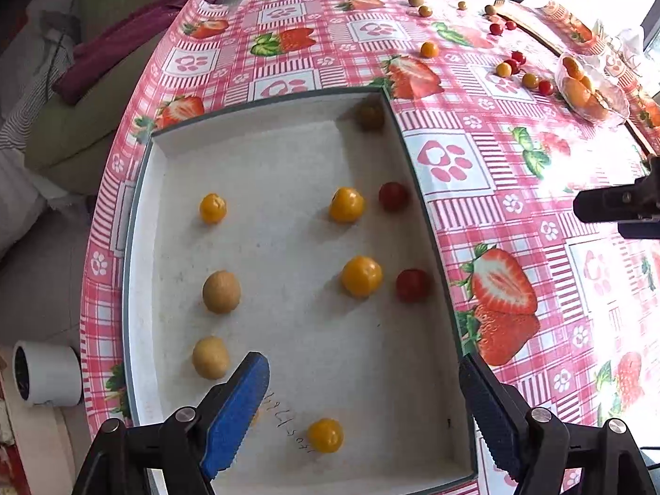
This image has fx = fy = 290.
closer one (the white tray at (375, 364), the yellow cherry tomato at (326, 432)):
yellow cherry tomato
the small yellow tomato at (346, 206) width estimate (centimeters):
2.2
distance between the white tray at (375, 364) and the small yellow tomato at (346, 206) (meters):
0.102
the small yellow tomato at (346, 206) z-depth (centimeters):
18.3
